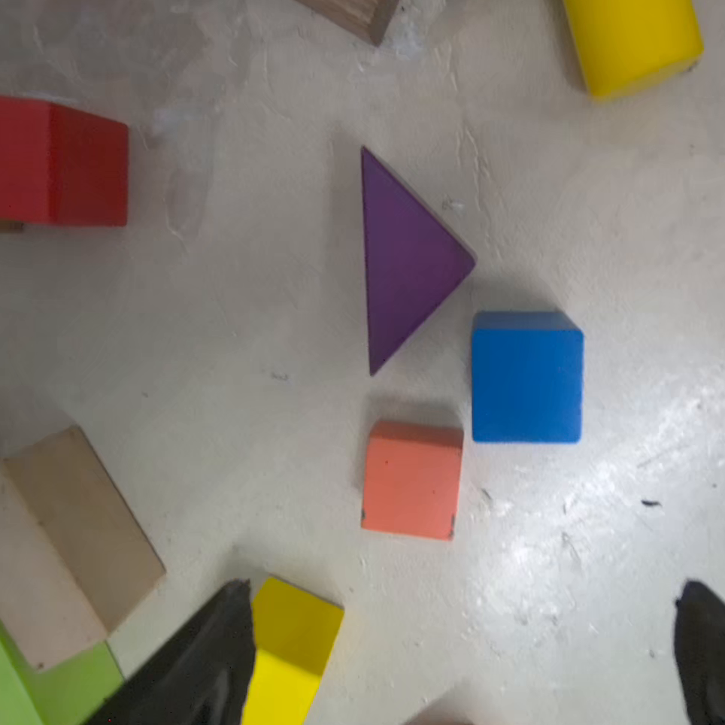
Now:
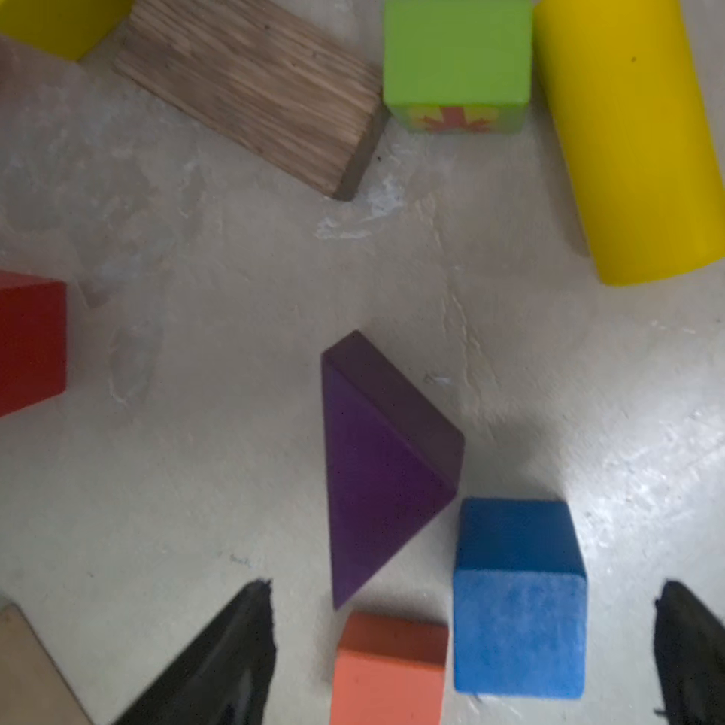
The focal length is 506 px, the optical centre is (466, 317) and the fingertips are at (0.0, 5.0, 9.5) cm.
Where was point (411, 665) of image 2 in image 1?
[433, 446]
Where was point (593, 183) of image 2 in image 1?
[585, 0]
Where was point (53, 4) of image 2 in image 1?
out of view
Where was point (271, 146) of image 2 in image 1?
out of view
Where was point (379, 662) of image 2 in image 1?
[406, 444]
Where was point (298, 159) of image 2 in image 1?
out of view
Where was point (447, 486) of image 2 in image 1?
[465, 261]
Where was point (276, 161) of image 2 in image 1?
out of view
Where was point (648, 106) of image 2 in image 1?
out of view
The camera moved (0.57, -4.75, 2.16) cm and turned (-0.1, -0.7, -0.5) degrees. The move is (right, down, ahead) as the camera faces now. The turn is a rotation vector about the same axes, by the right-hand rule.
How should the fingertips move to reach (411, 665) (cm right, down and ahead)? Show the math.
In image 1: (433, 446)
Lens distortion: small
With the camera's turn undone = (433, 446) rotated by (0.1, 0.7, 0.5) degrees = (438, 445)
Shift in y = 445 - 665 = -220 px
Pixels from centre = 445 - 317 = 128 px
Depth = (focal length × move down - pixels from centre × move ahead) / shift = (506 × (-4.75) - 128 × 2.16) / (-220) = (-2403.5 - 276.48) / (-220) = -2679.98 / (-220) = 12.2 cm
Right of the camera ≈ -1.3 cm
Down from the camera ≈ 7.9 cm
From the fingertips = (right, down, depth) - fingertips = (-1.3, 7.9, 12.2) - (0.0, 5.0, 9.5) = (-1.3, 2.9, 2.7) cm
Is that point where the fingertips would close? no
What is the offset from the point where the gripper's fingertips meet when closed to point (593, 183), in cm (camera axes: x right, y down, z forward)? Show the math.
In image 1: (585, 0)
Lens distortion: small
With the camera's turn undone = (585, 0) rotated by (0.1, 0.7, 0.5) degrees = (594, -1)
Shift in y = -1 - 183 = -184 px
Pixels from centre = -1 - 317 = -318 px
Depth = (focal length × move down - pixels from centre × move ahead) / shift = (506 × (-4.75) - (-318) × 2.16) / (-184) = (-2403.5 - (-686.88)) / (-184) = -1716.62 / (-184) = 9.3 cm
Right of the camera ≈ 2.4 cm
Down from the camera ≈ -2.3 cm
From the fingertips = (right, down, depth) - fingertips = (2.4, -2.3, 9.3) - (0.0, 5.0, 9.5) = (2.4, -7.3, -0.2) cm
Is that point where the fingertips would close? no
